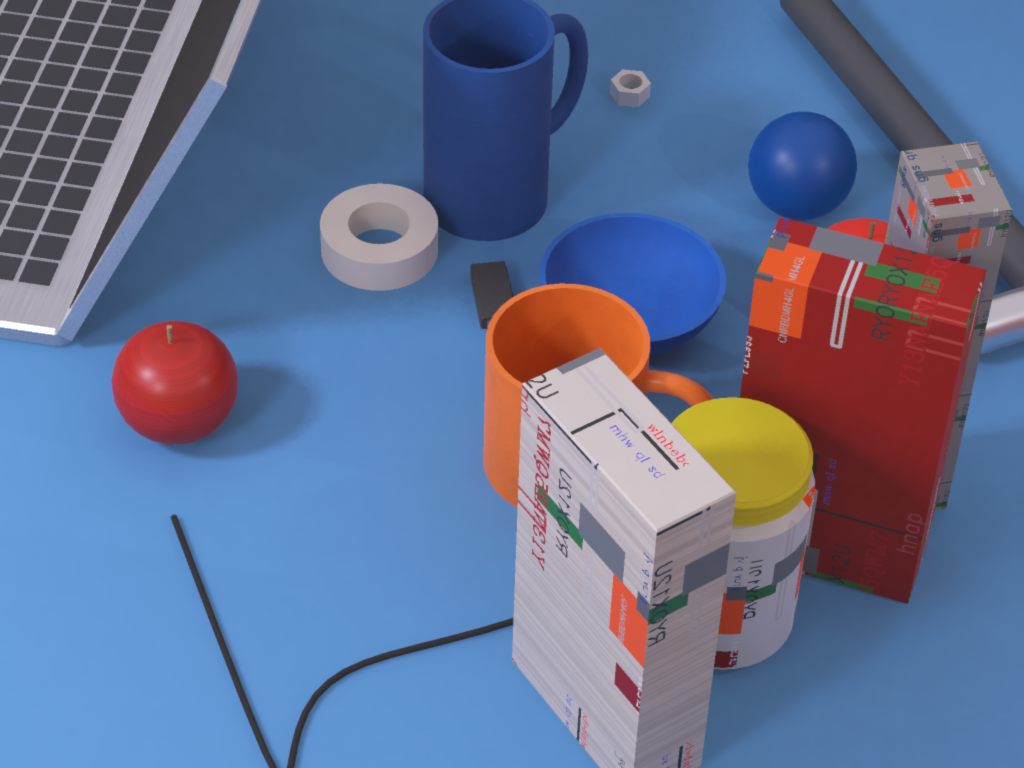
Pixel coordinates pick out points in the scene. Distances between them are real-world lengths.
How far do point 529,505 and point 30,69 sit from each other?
493 mm

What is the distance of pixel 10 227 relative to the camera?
1.313 metres

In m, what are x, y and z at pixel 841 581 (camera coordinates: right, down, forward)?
(0.152, 0.091, 1.174)

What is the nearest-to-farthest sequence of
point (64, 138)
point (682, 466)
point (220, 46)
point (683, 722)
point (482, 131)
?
point (682, 466) < point (683, 722) < point (220, 46) < point (482, 131) < point (64, 138)

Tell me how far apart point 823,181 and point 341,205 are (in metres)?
0.249

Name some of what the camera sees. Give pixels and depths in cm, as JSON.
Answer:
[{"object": "box", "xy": [863, 389], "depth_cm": 108.4}]

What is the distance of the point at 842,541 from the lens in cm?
115.5

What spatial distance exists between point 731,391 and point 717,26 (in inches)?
11.39

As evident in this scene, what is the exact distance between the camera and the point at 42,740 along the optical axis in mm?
1106

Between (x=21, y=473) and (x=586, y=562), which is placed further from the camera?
(x=21, y=473)

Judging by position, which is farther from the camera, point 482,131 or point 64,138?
point 64,138

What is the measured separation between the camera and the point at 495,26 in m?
1.309

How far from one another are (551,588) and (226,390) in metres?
0.219

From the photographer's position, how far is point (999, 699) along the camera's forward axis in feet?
3.718

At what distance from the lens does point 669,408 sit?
4.107 feet

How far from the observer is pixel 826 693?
1.133 metres

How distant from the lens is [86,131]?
1365mm

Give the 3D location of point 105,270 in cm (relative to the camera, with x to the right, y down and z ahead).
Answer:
(-19.5, -5.5, 122.4)
